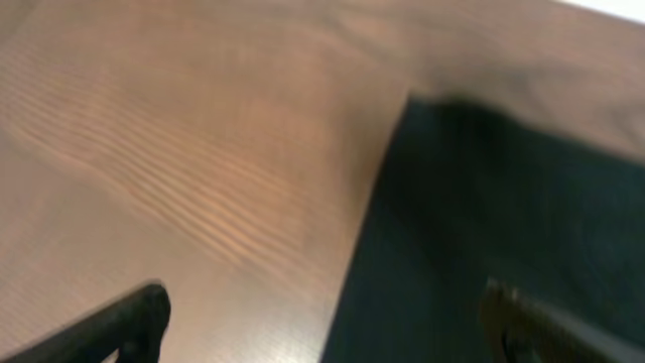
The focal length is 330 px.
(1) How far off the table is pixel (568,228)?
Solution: 0 mm
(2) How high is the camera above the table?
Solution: 275 mm
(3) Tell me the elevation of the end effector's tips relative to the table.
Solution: 174 mm
